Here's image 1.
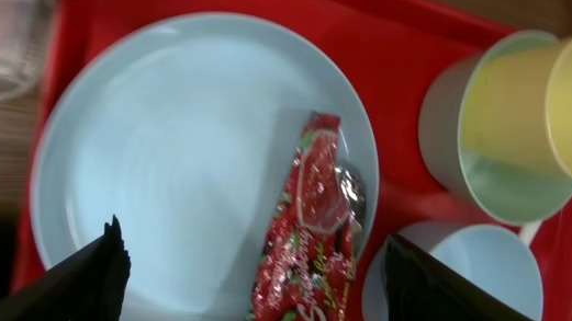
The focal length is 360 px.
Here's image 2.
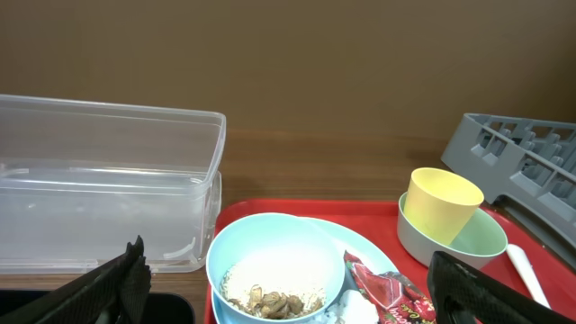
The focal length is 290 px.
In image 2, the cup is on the right.
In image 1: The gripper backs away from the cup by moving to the left.
